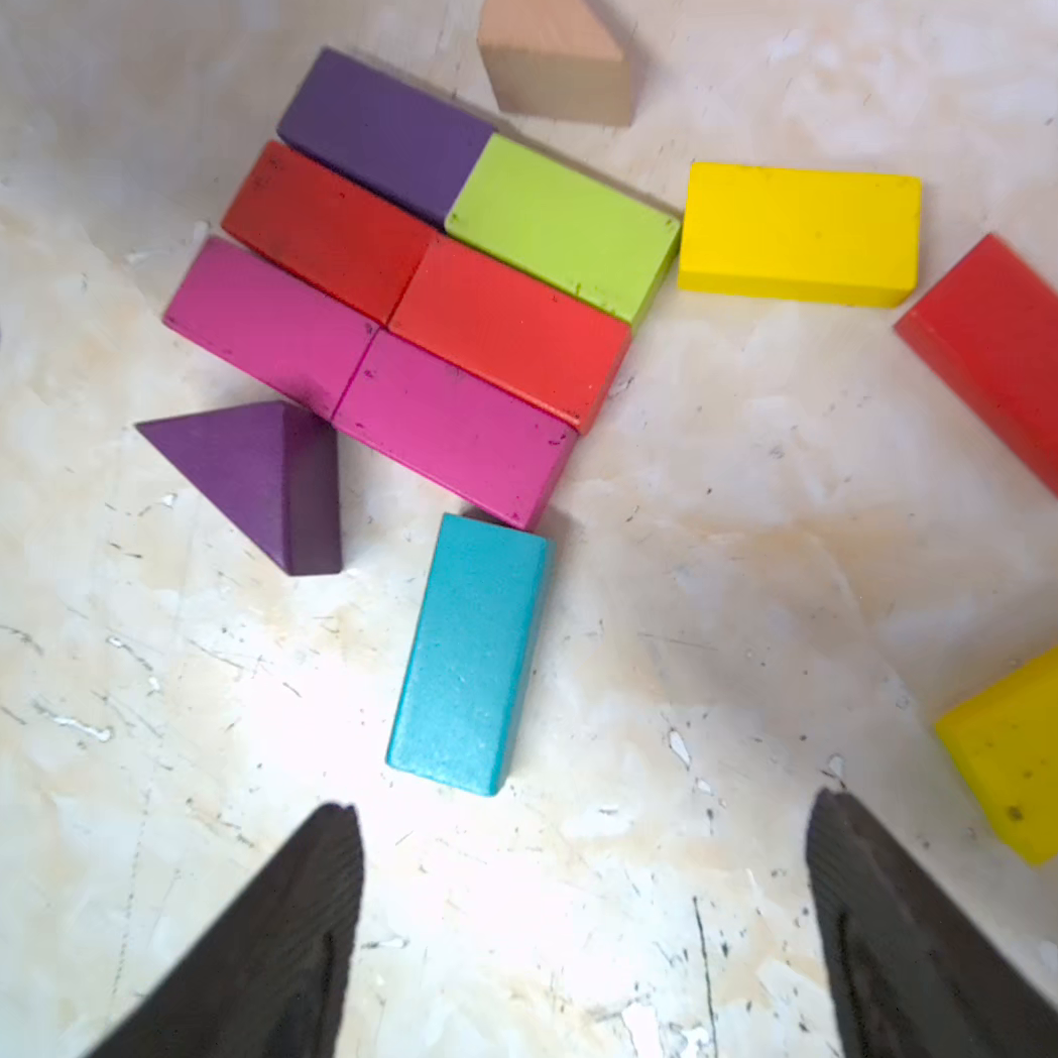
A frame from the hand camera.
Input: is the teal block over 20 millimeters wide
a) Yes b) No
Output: a) Yes
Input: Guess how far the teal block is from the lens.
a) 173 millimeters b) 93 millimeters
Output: a) 173 millimeters
